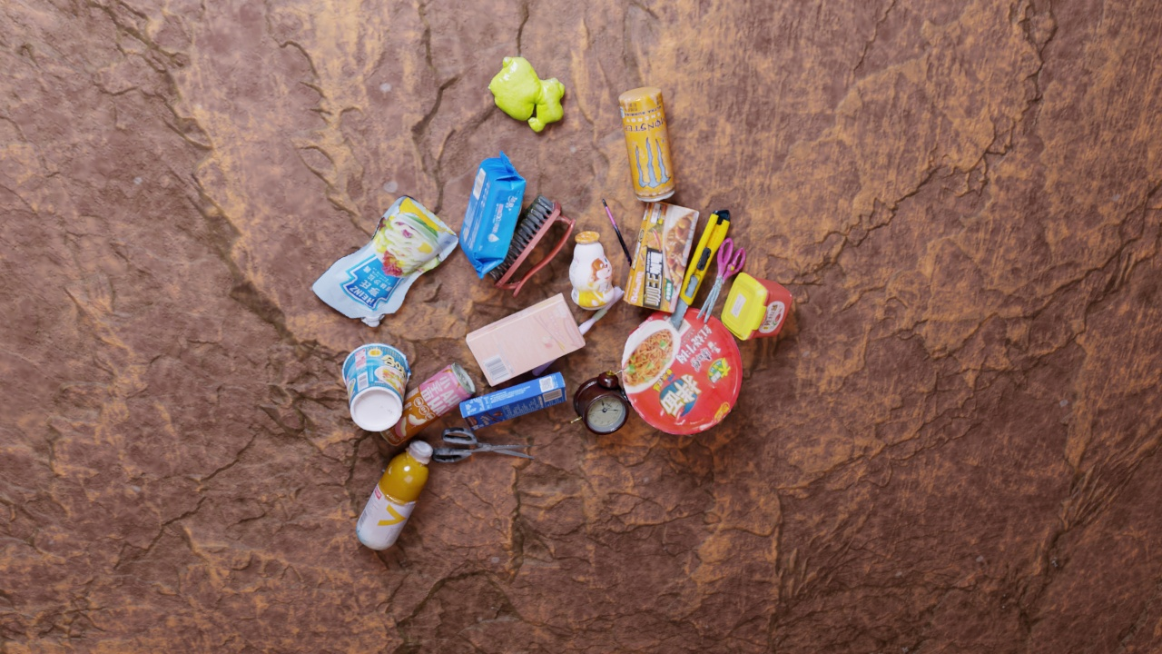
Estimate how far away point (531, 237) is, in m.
1.13
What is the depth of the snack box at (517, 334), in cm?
123.4
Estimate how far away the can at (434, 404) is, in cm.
124.0
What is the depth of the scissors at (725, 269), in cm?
124.1
